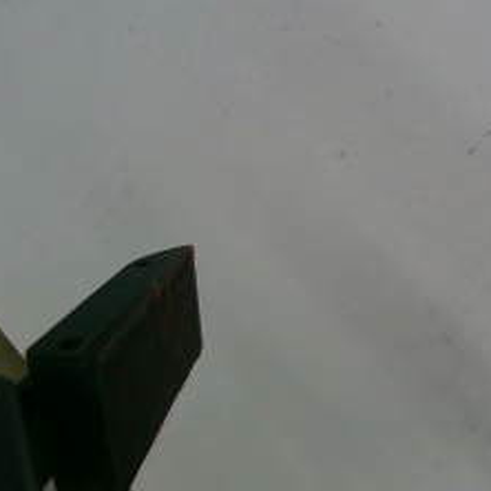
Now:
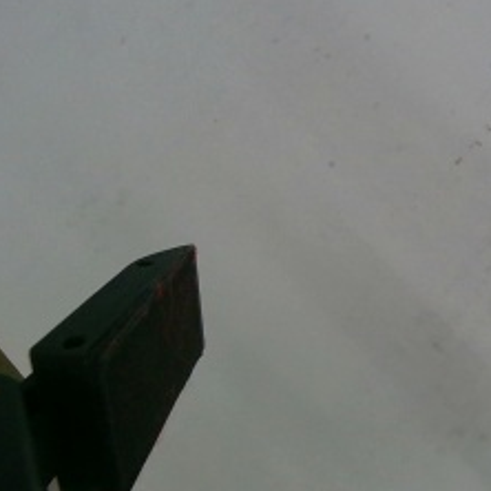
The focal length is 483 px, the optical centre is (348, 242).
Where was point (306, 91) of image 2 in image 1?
[315, 80]
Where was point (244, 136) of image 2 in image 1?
[252, 125]
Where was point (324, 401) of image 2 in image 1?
[332, 395]
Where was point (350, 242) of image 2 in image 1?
[360, 234]
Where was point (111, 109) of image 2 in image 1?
[118, 98]
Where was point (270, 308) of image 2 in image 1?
[278, 301]
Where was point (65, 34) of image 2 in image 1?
[72, 22]
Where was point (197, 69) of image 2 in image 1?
[205, 57]
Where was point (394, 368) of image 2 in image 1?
[404, 362]
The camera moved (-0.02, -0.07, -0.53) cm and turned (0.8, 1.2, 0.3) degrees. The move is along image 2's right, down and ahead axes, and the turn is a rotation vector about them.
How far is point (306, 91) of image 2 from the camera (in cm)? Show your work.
In image 1: (315, 80)
Lens distortion: small
Corrected for the turn = (315, 80) rotated by (-0.8, -1.2, -0.3) degrees = (304, 87)
Disparity in y = 87 - 91 = -4 px, too small to triangulate
Depth ≈ 27.6 cm
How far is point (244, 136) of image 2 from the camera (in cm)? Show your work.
In image 1: (252, 125)
Lens distortion: small
Corrected for the turn = (252, 125) rotated by (-0.8, -1.2, -0.3) degrees = (241, 132)
Disparity in y = 132 - 136 = -4 px, too small to triangulate
Depth ≈ 27.6 cm
